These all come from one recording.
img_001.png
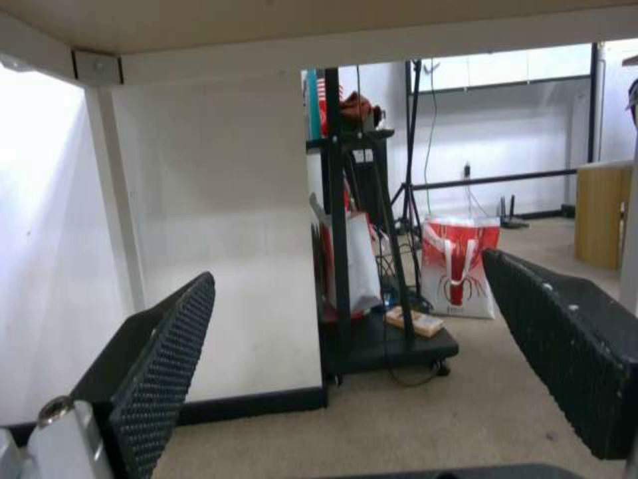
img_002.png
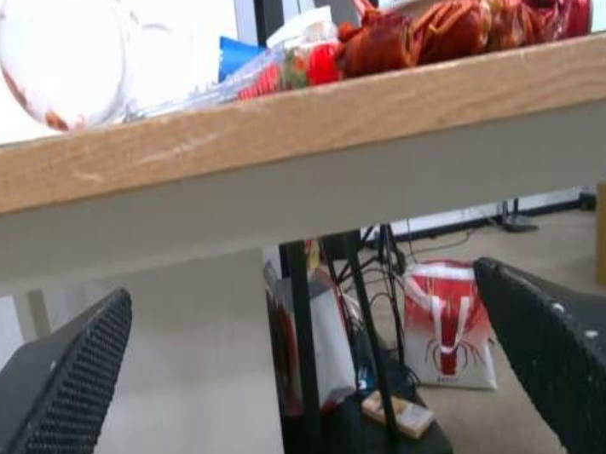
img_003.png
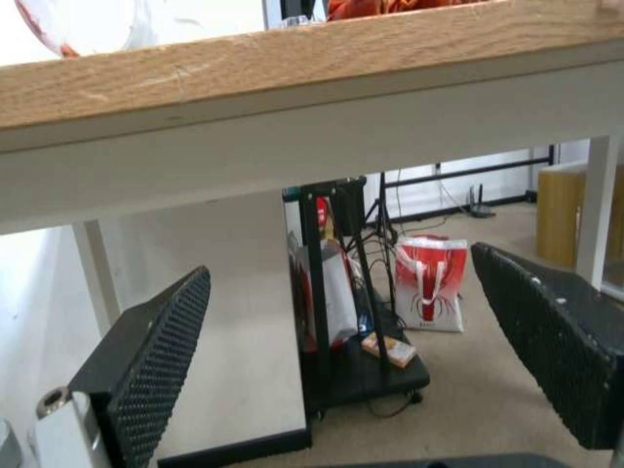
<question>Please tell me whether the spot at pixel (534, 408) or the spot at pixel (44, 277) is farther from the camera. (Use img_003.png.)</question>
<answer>the spot at pixel (534, 408)</answer>
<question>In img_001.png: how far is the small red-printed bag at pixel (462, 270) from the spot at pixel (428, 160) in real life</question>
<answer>1.81 metres</answer>
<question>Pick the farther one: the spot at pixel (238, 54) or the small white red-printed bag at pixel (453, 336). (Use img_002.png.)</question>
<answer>the small white red-printed bag at pixel (453, 336)</answer>
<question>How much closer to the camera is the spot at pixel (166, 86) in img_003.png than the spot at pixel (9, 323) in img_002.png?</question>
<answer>0.66 metres</answer>
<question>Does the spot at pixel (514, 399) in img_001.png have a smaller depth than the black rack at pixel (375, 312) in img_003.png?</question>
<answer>yes</answer>
